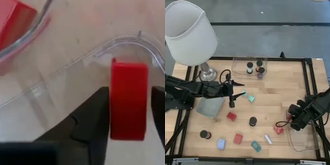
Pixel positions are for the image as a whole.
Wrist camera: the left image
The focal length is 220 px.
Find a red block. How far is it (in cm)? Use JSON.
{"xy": [129, 99], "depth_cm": 9.4}
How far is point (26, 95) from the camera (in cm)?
16.7
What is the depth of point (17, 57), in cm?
16.7
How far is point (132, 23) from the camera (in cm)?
15.8
